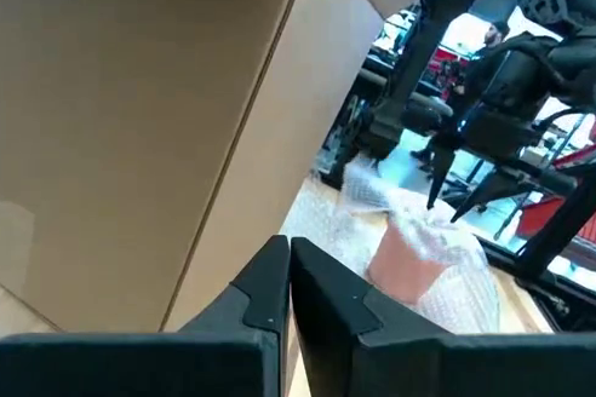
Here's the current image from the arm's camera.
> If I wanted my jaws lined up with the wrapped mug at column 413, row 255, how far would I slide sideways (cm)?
Probably 16.5 cm right.
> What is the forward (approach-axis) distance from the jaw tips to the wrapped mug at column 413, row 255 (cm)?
Roughly 29.1 cm.
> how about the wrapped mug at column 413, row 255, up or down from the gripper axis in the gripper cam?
Direction: down.
